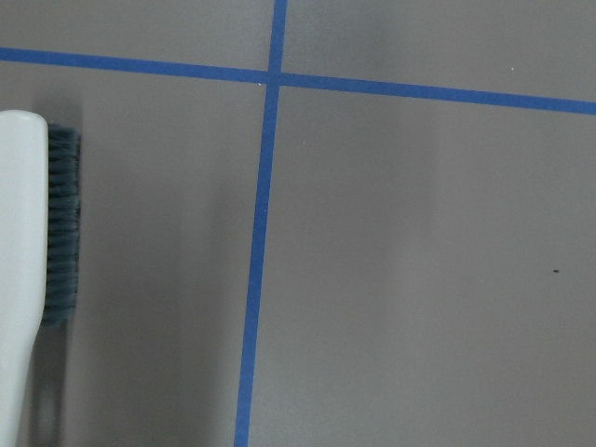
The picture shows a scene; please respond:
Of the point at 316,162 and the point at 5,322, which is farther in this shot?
the point at 316,162

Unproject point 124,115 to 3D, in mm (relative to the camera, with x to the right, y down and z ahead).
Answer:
(-134, -82, 329)

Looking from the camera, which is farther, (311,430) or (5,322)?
(311,430)

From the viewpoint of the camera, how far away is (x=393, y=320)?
1.080 feet

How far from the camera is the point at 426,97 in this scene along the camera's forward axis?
1.108ft

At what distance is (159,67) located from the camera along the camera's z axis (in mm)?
331

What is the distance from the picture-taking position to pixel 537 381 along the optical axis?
331mm

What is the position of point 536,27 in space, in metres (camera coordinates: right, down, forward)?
(0.190, -0.156, 0.344)

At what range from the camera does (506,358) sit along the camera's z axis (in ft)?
1.08

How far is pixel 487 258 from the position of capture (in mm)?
334

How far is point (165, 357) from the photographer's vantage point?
0.32 metres

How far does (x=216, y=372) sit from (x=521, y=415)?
235 mm

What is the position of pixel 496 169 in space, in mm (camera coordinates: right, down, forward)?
(155, -41, 337)

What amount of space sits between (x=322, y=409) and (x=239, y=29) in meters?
0.30

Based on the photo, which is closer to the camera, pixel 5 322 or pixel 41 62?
pixel 5 322

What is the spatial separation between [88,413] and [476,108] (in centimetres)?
37.6

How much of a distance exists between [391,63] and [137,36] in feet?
0.65

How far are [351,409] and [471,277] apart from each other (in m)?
0.14

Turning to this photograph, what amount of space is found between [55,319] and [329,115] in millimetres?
251

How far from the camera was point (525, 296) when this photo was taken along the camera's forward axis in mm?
333

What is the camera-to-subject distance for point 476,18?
0.34 m
